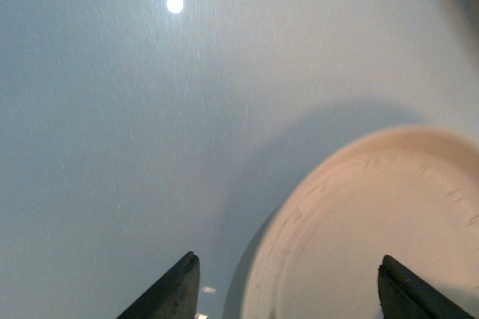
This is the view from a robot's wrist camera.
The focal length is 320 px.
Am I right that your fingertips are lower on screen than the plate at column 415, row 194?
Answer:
Yes.
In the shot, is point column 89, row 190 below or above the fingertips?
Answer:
In the shot, point column 89, row 190 is above the fingertips.
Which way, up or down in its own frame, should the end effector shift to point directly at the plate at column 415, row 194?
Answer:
It's down in the gripper's frame.
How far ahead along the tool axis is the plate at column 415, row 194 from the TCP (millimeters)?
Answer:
I'd say 108 millimeters.
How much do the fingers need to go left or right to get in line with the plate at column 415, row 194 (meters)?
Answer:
Should be 0.096 meters right.
